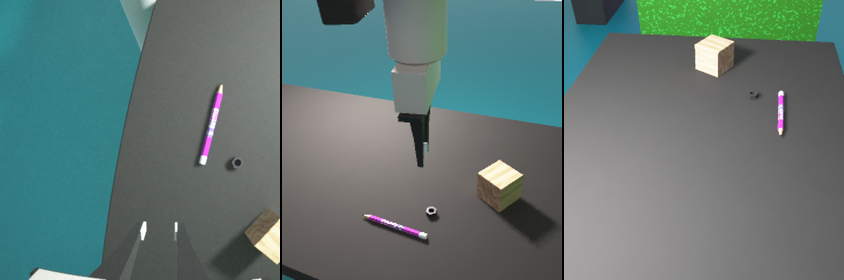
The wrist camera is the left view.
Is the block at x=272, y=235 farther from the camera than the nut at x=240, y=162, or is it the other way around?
the nut

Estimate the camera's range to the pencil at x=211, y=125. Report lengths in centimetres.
32.8 centimetres

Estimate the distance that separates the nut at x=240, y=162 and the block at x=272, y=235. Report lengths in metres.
0.116 metres

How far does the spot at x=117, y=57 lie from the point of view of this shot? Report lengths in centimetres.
107.9 centimetres

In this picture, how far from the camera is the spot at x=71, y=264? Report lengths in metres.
1.144 metres

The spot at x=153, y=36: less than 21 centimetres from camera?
no

